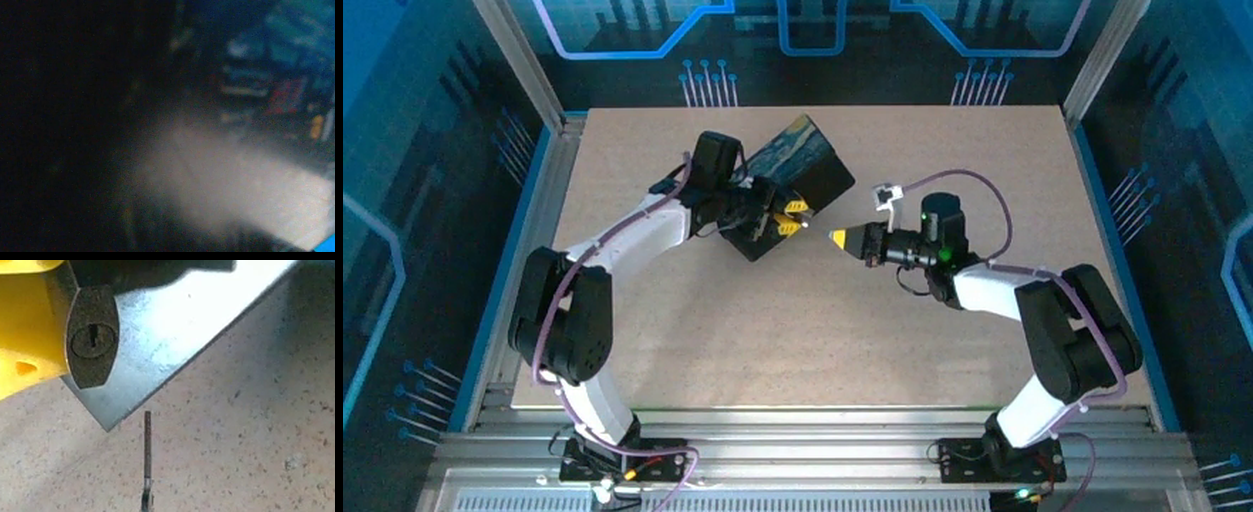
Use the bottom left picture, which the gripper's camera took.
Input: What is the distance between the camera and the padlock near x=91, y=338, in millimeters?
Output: 121 millimeters from the camera.
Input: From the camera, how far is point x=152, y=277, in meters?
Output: It's 0.147 meters away.
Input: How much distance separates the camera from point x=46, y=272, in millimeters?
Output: 127 millimeters or so.
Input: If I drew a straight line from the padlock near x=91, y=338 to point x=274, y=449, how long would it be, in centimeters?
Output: Best guess: 17.5 centimeters.
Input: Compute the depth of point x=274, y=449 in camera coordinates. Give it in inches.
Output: 10.7 inches, roughly.
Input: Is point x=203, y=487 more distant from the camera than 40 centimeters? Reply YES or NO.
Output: NO
